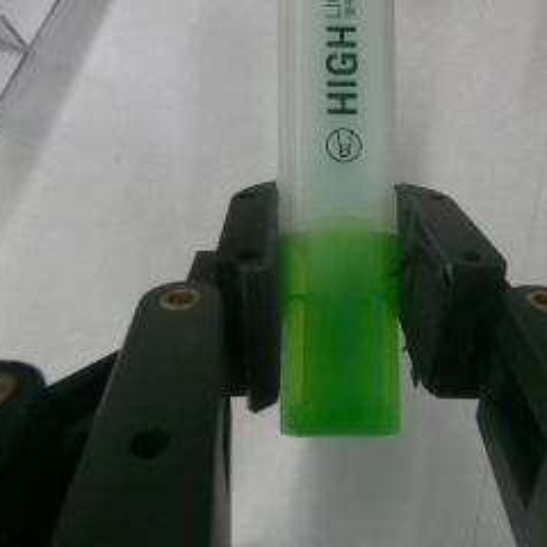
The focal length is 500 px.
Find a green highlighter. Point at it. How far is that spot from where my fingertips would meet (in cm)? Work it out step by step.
Where the fingertips would meet: pixel (325, 252), depth ~ 10.8 cm
Green highlighter: pixel (338, 178), depth ~ 8.8 cm
Forward = object depth - fingertip depth = 8.8 - 10.8 = -2.0 cm
Right of the fingertips ~ 0.2 cm
Down from the fingertips ~ -1.2 cm
Straight-line distance = sqrt(forward**2 + right**2 + down**2) = sqrt((-2.0)**2 + 0.2**2 + (-1.2)**2) = 2.3 cm
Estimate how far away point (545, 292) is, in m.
0.08
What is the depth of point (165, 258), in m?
0.17
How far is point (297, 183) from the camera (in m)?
0.09
